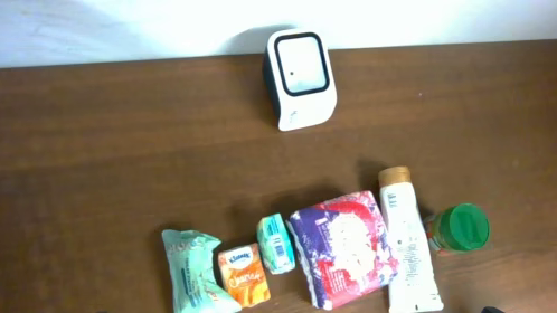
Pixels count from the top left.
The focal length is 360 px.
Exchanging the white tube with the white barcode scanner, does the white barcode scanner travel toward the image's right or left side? right
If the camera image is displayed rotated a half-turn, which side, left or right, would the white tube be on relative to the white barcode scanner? left
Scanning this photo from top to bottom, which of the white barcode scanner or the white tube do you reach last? the white tube
